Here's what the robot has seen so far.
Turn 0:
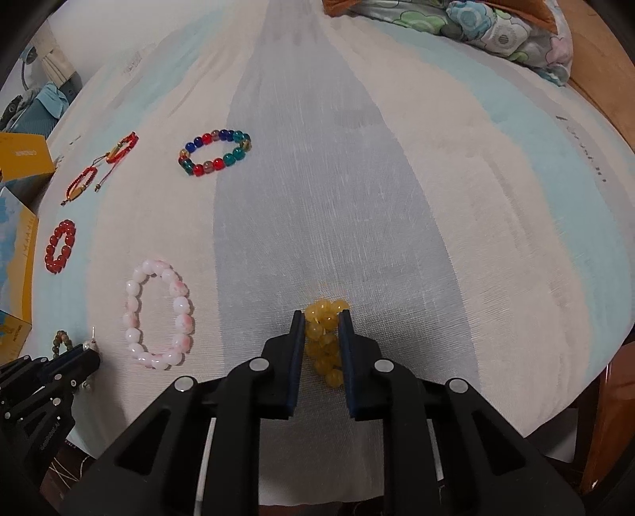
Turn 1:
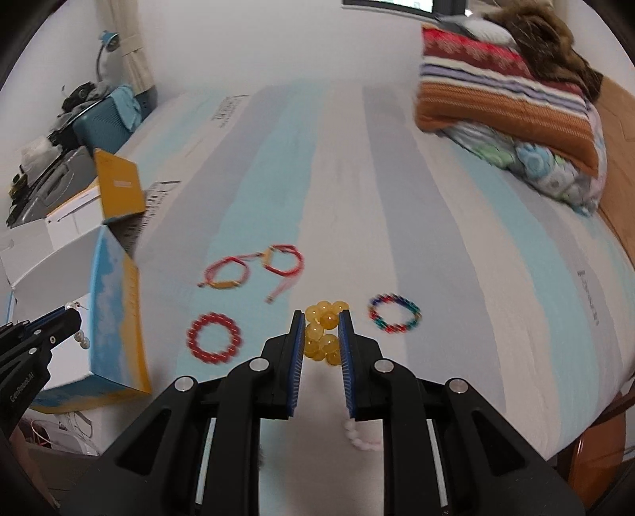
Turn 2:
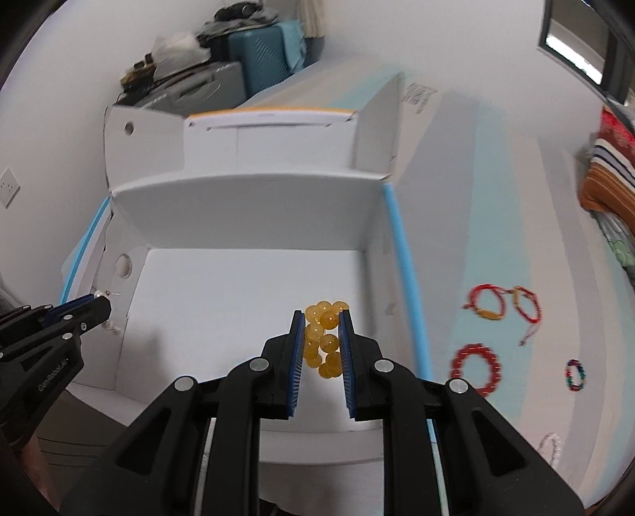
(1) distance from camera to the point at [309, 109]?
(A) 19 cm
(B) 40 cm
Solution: B
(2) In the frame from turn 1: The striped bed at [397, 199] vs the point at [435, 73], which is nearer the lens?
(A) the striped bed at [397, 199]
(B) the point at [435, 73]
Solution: A
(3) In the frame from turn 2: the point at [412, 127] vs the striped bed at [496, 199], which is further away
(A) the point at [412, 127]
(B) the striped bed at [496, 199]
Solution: A
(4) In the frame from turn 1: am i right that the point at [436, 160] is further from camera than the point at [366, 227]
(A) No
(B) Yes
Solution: B
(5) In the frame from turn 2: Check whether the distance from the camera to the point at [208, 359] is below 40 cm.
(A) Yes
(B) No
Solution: A
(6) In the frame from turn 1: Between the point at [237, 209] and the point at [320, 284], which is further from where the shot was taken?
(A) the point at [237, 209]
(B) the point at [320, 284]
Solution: A
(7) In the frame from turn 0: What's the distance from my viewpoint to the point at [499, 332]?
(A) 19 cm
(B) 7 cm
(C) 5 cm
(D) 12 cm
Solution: D
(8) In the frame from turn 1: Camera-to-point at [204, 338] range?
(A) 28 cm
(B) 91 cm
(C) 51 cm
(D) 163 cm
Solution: A
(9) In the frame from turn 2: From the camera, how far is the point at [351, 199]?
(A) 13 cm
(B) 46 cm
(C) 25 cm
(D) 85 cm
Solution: C
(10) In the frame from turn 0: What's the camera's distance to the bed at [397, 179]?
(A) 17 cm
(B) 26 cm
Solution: A
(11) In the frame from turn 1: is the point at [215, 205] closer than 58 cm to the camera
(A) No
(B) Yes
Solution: B
